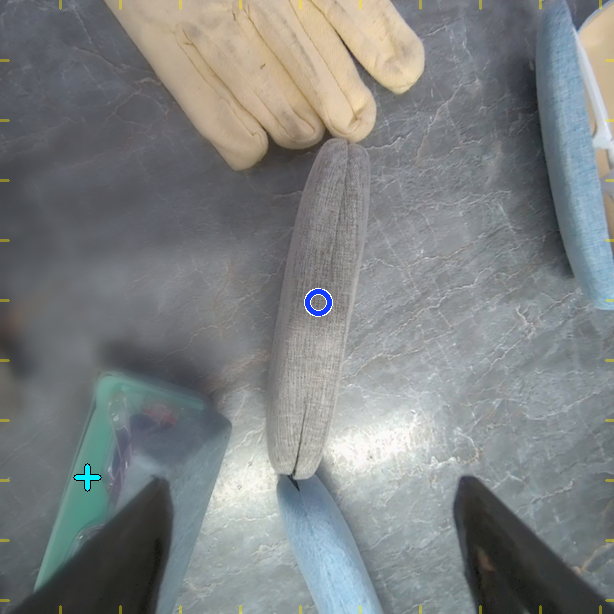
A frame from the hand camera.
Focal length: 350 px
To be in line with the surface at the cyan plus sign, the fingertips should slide 12.4 centimetres left.
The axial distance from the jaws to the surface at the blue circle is 7.5 centimetres.
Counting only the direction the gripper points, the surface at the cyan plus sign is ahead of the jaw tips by 7.0 centimetres.
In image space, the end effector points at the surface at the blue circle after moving up.
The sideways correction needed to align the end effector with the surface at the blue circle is 0.6 centimetres right.
